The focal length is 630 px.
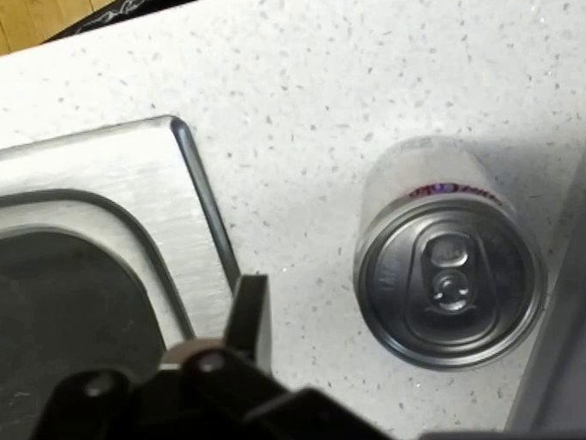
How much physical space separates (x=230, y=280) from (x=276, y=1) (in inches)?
5.02

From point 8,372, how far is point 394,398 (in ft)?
1.049

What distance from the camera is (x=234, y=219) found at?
29.5cm

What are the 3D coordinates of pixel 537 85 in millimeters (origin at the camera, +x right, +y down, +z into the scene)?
(102, -56, 261)

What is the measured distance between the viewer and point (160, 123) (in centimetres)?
28.5

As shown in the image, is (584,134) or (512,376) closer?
(584,134)

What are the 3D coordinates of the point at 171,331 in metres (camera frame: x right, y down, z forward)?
(-0.060, 0.055, 0.315)

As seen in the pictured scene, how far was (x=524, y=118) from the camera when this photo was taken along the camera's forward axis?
0.869ft

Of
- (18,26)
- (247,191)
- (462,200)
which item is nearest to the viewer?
(462,200)

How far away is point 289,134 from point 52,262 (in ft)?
0.806

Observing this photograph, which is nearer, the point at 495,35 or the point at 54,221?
the point at 495,35

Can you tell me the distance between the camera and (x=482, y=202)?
17.4 cm

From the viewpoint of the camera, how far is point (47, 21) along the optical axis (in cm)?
115.8

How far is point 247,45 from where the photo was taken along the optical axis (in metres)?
0.273

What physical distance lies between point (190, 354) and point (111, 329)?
0.354 meters

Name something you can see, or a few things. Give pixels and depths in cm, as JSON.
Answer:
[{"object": "steel sink", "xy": [152, 171], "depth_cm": 29.1}]

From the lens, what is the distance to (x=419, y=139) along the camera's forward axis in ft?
0.879

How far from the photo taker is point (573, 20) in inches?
9.94
